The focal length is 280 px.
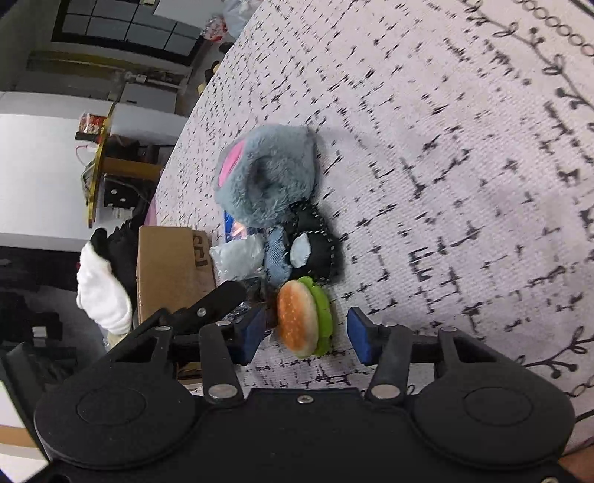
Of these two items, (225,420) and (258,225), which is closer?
(225,420)

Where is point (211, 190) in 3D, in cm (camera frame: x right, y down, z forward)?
(-15.1, -8.8, 42.3)

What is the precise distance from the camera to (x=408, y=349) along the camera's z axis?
77 millimetres

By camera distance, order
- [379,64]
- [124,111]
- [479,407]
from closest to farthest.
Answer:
[479,407]
[379,64]
[124,111]

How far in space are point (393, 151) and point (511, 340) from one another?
5.60 inches

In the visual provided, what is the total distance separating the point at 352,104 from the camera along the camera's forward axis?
0.207 meters

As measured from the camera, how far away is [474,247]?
13.2 cm

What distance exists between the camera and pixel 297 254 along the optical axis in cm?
21.8

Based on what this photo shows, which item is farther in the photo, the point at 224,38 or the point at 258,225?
the point at 224,38

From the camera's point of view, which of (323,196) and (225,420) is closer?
(225,420)

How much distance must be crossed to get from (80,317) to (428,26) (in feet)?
10.264

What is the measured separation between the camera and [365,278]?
0.188 meters

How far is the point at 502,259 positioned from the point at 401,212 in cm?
7.2

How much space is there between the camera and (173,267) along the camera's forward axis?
1.029 feet

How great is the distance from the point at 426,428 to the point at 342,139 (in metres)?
0.211

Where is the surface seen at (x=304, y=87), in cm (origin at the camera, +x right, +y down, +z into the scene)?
(0.0, -16.4, 25.7)

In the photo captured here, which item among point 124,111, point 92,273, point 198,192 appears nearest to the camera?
point 198,192

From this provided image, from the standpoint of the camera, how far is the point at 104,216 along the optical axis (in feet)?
5.011

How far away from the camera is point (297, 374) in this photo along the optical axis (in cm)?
22.3

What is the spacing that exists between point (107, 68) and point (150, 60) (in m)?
0.548

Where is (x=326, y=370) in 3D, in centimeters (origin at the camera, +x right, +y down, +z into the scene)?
(1.7, 10.0, 20.5)

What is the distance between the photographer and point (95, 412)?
38 millimetres

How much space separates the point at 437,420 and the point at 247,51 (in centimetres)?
51.5
